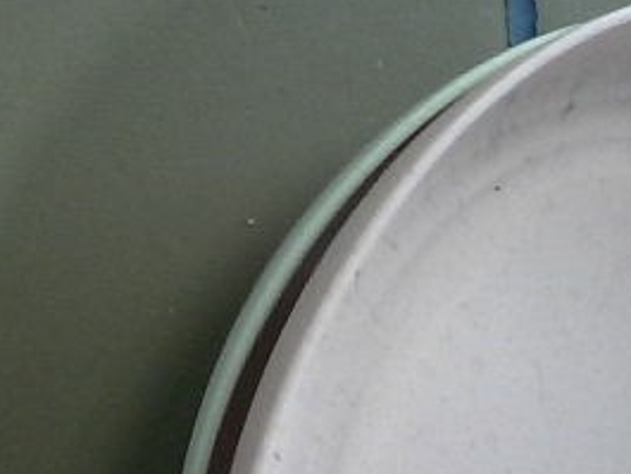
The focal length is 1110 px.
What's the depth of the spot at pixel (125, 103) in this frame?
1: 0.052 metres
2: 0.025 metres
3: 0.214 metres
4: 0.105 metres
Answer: 3
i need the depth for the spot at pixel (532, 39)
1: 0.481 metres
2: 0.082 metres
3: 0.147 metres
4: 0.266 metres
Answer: 4
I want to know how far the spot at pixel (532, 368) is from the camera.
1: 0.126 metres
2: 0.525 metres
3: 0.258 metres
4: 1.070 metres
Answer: 3
